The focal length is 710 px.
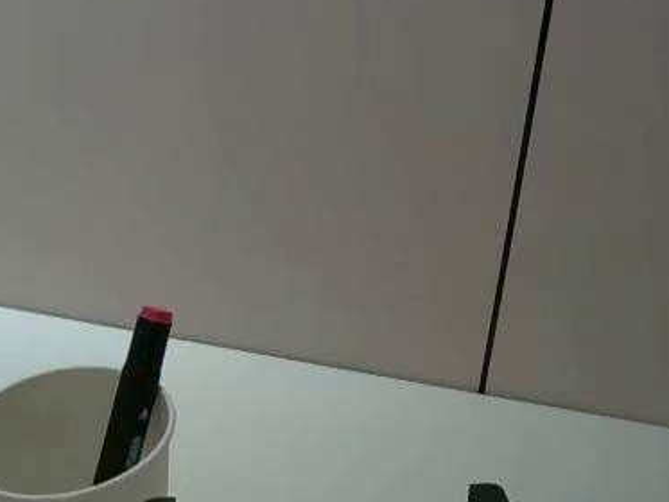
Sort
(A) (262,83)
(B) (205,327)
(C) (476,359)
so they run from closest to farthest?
(A) (262,83), (C) (476,359), (B) (205,327)

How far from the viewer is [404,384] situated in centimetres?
51.9

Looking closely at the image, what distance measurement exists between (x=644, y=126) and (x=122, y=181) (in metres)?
0.344

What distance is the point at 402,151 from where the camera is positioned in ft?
1.491

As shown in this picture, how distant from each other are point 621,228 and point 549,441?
0.148 metres

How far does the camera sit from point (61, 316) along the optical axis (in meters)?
0.576

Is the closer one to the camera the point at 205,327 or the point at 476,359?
the point at 476,359

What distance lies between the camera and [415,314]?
0.501 m

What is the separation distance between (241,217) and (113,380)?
202mm

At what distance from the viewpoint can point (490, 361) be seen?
0.503 metres

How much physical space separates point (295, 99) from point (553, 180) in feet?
0.550

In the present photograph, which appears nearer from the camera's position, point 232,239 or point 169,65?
point 169,65

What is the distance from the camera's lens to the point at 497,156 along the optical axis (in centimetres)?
44.2

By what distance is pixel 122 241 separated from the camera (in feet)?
1.749

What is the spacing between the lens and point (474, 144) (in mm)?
442

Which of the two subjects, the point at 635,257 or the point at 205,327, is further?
the point at 205,327

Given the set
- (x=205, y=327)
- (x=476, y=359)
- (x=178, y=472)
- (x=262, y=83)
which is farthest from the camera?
(x=205, y=327)

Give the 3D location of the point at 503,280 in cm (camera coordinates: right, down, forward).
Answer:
(11.2, 2.0, 47.6)

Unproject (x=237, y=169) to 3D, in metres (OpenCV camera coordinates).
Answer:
(-0.067, -0.055, 0.487)

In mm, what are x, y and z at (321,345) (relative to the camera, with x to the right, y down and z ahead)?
(-10, 71, 530)

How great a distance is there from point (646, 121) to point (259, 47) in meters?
0.232

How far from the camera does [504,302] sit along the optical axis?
18.91 inches

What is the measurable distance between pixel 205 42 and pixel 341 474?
11.23 inches
